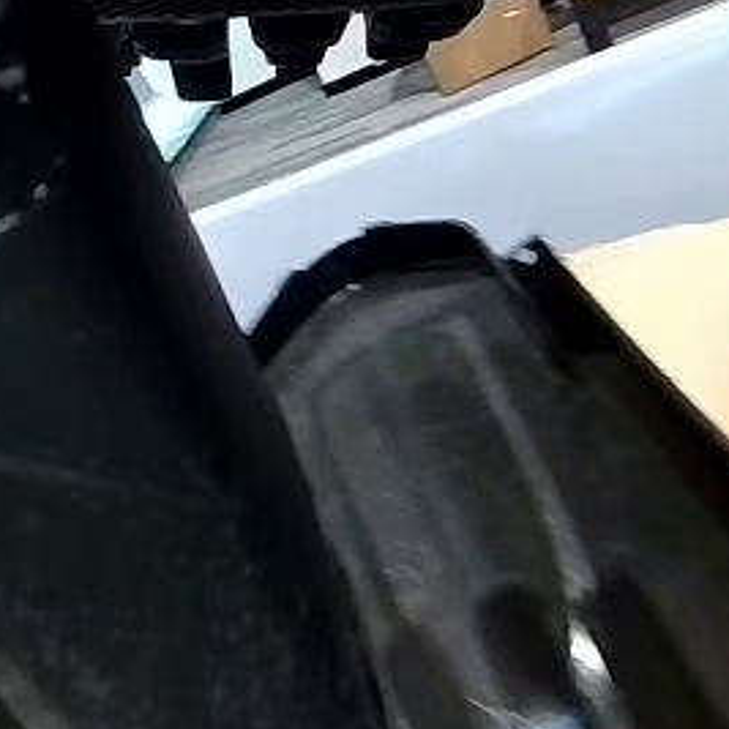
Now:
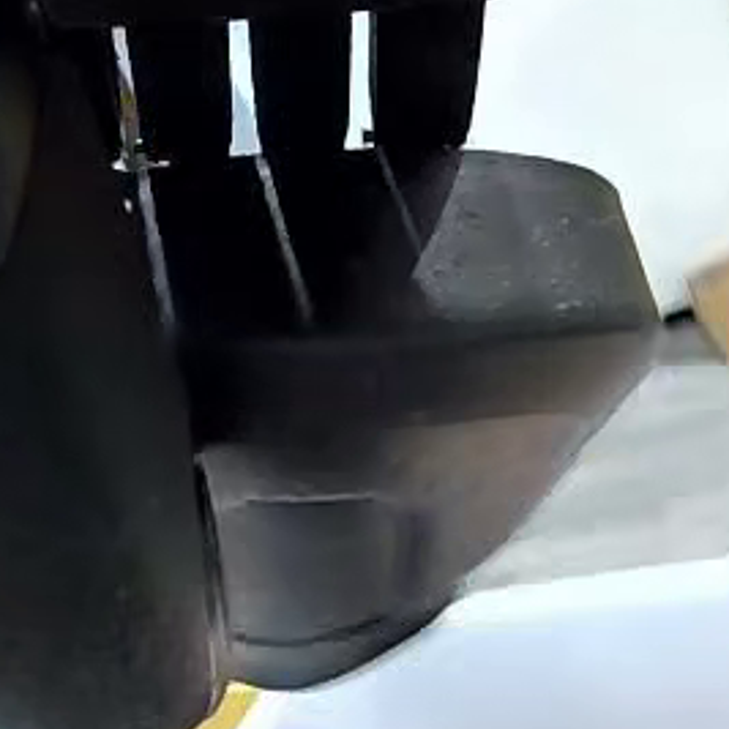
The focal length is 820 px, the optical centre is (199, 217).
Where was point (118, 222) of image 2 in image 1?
moved
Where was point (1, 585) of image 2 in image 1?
on the gripper
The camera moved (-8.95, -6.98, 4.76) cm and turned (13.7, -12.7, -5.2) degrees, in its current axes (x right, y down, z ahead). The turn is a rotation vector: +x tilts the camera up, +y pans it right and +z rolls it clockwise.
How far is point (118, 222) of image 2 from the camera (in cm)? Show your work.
In image 1: it moved, so can't triangulate
Depth by eye ≈ 8.0 cm
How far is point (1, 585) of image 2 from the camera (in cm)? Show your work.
In image 1: it moves with the camera, so can't triangulate
Depth by eye ≈ 9.0 cm
